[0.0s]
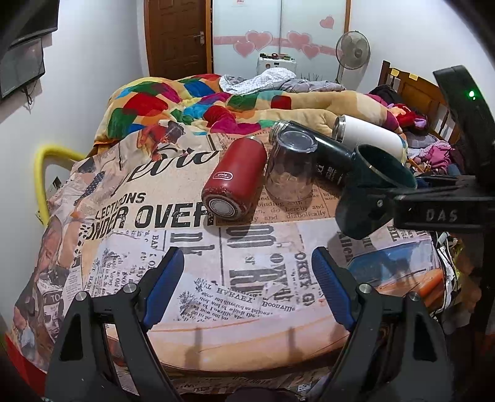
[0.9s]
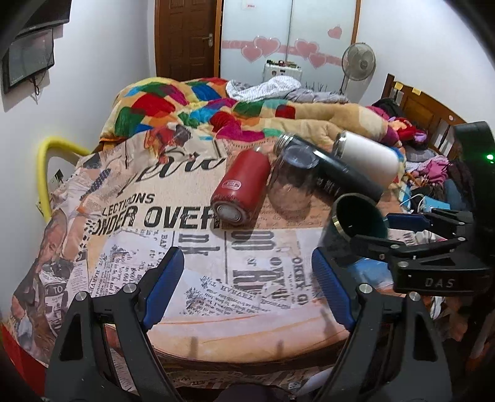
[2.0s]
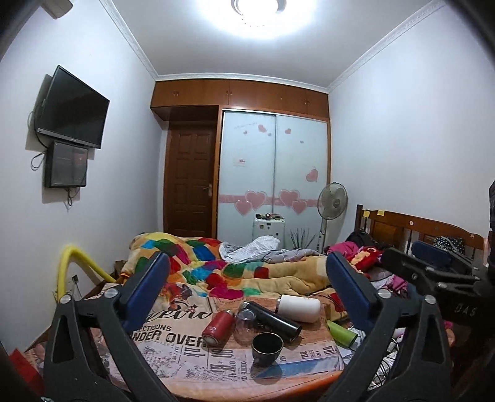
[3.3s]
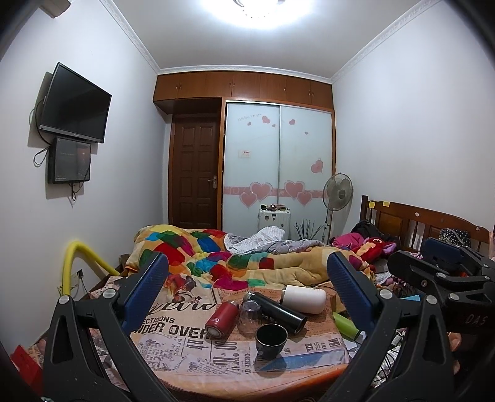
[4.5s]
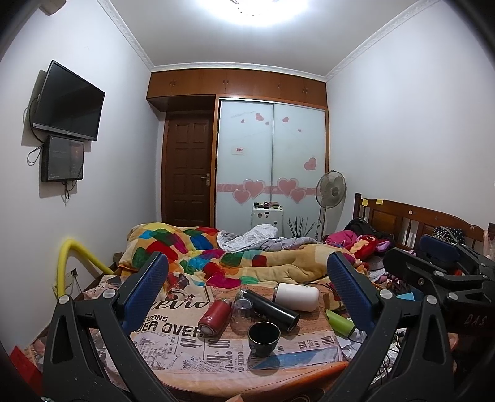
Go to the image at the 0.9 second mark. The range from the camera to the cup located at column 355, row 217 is 0.207 meters.
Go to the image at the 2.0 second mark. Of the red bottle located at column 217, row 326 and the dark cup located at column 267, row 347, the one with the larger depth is the red bottle.
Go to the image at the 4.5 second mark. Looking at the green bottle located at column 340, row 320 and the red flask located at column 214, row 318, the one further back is the green bottle.
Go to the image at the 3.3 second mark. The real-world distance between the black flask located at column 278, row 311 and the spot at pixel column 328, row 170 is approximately 2.360 meters.
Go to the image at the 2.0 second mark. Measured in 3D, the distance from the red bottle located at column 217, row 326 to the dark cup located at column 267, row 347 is 0.148 meters.
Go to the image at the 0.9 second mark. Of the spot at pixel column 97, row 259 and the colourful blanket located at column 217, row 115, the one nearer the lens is the spot at pixel column 97, row 259.
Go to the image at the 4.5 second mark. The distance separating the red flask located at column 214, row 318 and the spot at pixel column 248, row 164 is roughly 2.138 meters.
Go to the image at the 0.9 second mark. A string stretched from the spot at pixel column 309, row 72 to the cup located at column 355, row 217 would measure 2.208 meters.
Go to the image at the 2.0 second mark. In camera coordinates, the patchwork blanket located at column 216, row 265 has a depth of 1.080 meters.
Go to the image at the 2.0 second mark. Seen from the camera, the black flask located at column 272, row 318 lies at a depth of 0.472 meters.
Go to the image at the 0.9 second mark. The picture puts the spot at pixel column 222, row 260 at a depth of 0.234 meters.
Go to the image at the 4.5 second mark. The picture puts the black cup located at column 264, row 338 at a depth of 0.373 meters.
